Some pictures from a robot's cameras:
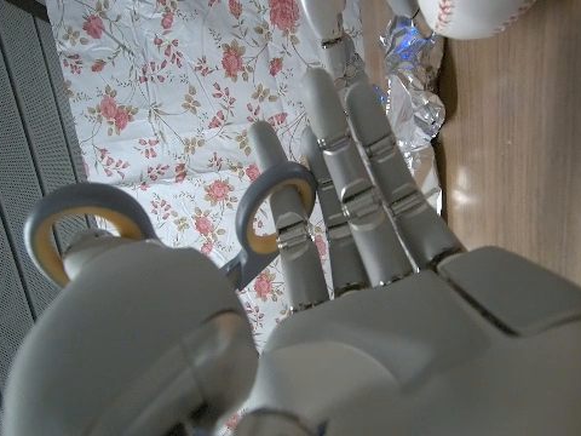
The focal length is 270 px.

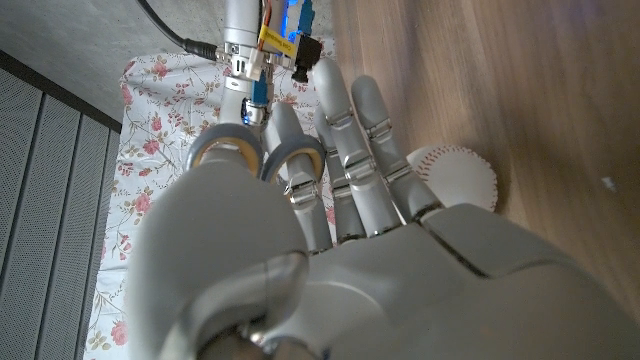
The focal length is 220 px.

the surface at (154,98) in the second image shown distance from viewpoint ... 89.8 cm
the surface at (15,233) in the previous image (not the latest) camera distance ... 126.0 cm
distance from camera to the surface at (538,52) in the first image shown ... 15.8 cm
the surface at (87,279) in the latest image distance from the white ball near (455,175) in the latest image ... 188.5 cm
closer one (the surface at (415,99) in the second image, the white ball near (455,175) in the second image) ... the white ball near (455,175) in the second image
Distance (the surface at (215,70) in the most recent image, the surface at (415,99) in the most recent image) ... 92.7 cm
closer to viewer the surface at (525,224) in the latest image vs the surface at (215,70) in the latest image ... the surface at (525,224) in the latest image
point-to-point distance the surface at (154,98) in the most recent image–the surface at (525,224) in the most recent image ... 113.8 cm
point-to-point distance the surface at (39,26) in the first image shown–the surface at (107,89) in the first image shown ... 118.9 cm
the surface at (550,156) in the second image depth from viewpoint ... 12.9 cm
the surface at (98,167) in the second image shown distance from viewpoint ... 146.4 cm
